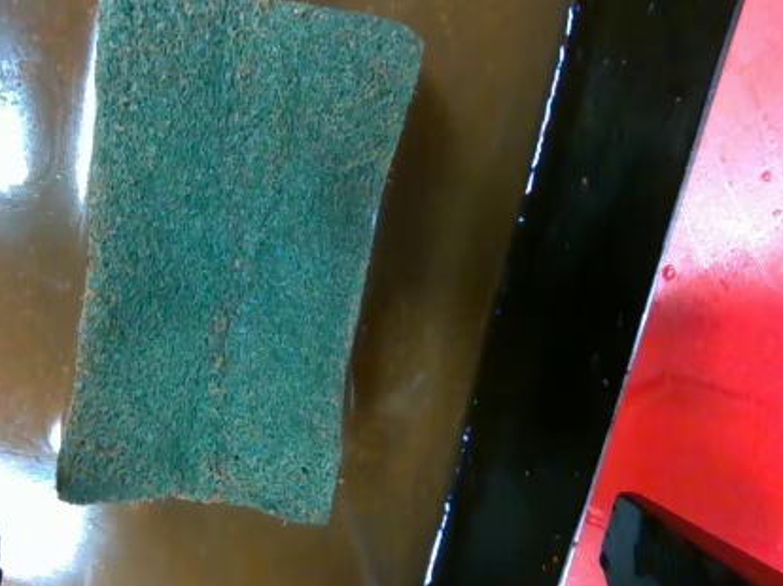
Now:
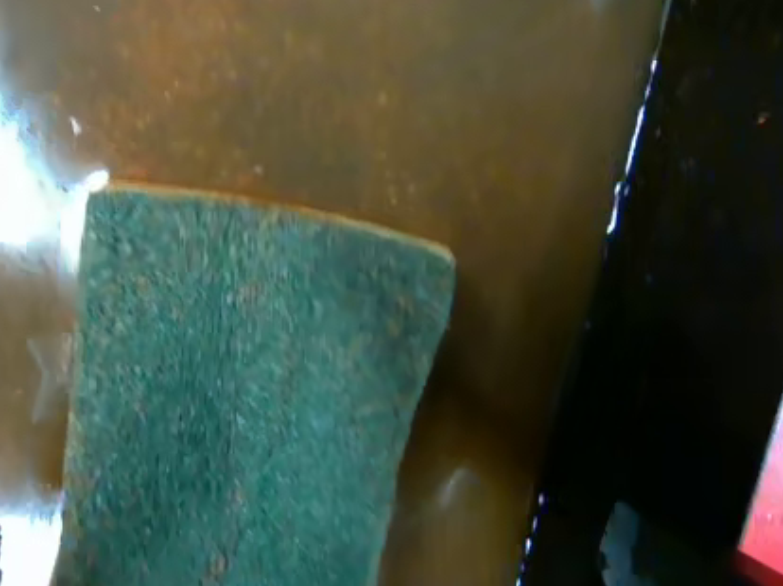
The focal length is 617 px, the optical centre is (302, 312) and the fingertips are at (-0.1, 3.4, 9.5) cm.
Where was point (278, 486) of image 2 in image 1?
[272, 248]
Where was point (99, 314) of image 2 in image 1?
[115, 76]
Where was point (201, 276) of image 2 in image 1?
[203, 49]
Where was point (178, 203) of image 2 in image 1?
out of view
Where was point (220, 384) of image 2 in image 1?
[221, 157]
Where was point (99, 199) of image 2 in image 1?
out of view
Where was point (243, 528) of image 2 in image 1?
[242, 290]
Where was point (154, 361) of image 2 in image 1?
[164, 125]
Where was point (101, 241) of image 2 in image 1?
[118, 6]
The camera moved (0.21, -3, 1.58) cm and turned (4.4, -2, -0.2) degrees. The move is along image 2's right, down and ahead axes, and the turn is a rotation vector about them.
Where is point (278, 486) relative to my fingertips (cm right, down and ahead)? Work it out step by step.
Same point in image 1: (272, 248)
Lens distortion: small
With the camera's turn undone = (272, 248) rotated by (-4.4, 2, 0.2) degrees = (294, 296)
Shift in y = 296 - 486 = -190 px
Pixels from centre = 296 - 312 = -16 px
Depth = (focal length * move down - pixels from centre * move ahead) / shift = (617 * (-3) - (-16) * 1.58) / (-190) = (-1851 - (-25.28)) / (-190) = -1825.72 / (-190) = 9.6 cm
Right of the camera = (x - centre x) * depth / focal length = (278 - 302) * 9.6 / 617 = -0.4 cm
Down from the camera = (y - centre y) * depth / focal length = (486 - 312) * 9.6 / 617 = 2.7 cm
From the fingertips = (right, down, depth) - fingertips = (-0.4, 2.7, 9.6) - (-0.1, 3.4, 9.5) = (-0.3, -0.7, 0.1) cm
Would the fingertips close on that exact spot? yes
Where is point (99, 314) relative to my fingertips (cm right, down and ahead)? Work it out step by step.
Same point in image 1: (115, 76)
Lens distortion: small
With the camera's turn undone = (115, 76) rotated by (-4.4, 2, 0.2) degrees = (143, 130)
Shift in y = 130 - 314 = -184 px
Pixels from centre = 130 - 312 = -182 px
Depth = (focal length * move down - pixels from centre * move ahead) / shift = (617 * (-3) - (-182) * 1.58) / (-184) = (-1851 - (-287.56)) / (-184) = -1563.44 / (-184) = 8.5 cm
Right of the camera = (x - centre x) * depth / focal length = (99 - 302) * 8.5 / 617 = -2.8 cm
Down from the camera = (y - centre y) * depth / focal length = (314 - 312) * 8.5 / 617 = 0.0 cm
From the fingertips = (right, down, depth) - fingertips = (-2.8, 0.0, 8.5) - (-0.1, 3.4, 9.5) = (-2.7, -3.4, -1.0) cm
Would the fingertips close on that exact spot? no
